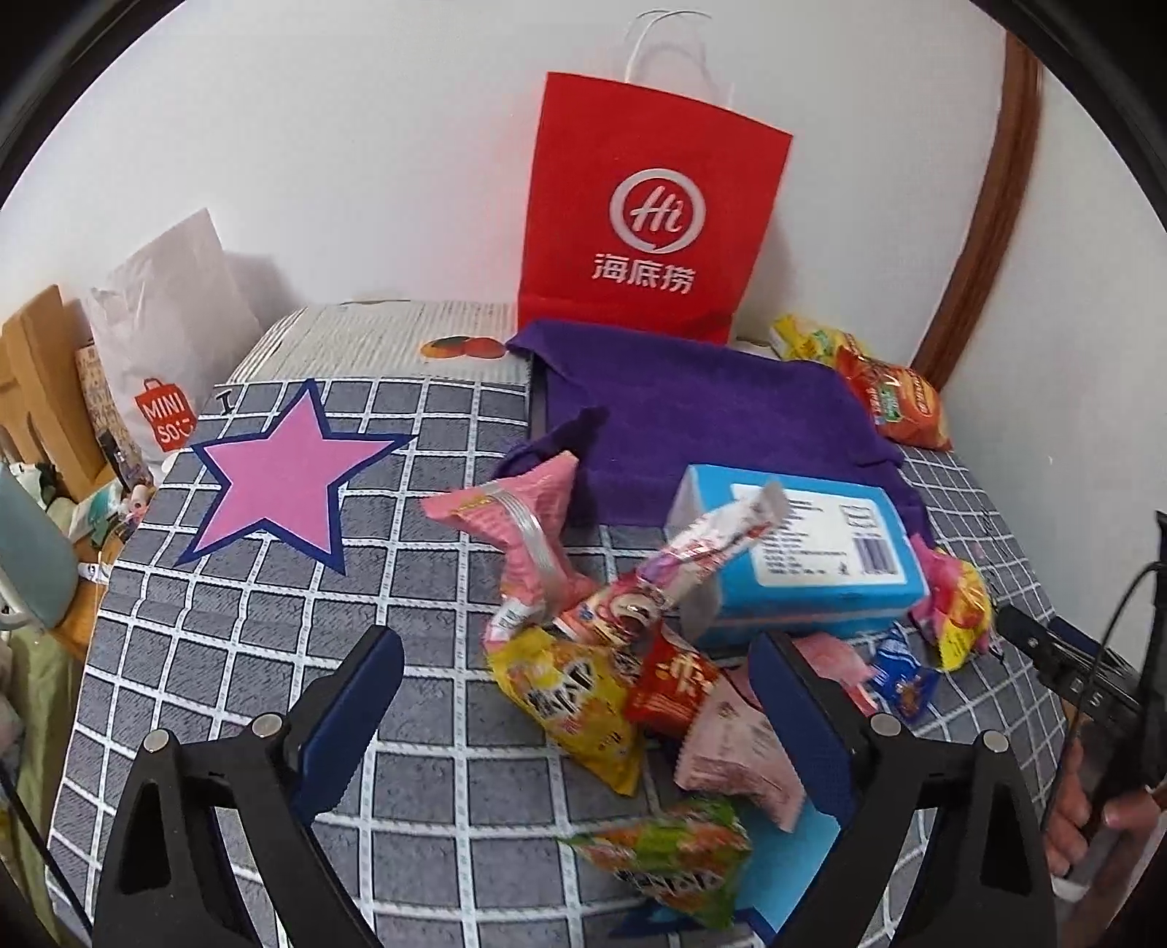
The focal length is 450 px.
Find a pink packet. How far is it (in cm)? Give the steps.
Pixel: (516, 515)
Edge pixels: (498, 479), (545, 620)
Span in the image = sqrt((545 - 498)^2 + (620 - 479)^2) = 149 px
True span ≈ 7.0 cm
Distance from the camera = focal length * true span / span in the image = 450 * 7.0 / 149 = 21.1 cm
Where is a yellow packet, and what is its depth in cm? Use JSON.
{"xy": [569, 686], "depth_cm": 16.0}
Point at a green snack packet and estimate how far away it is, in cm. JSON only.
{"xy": [686, 857], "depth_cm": 11.4}
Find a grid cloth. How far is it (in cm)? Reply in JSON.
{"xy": [443, 847], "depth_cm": 14.1}
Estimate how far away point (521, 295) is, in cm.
39.5
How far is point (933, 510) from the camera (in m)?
0.355
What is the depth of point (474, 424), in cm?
32.4
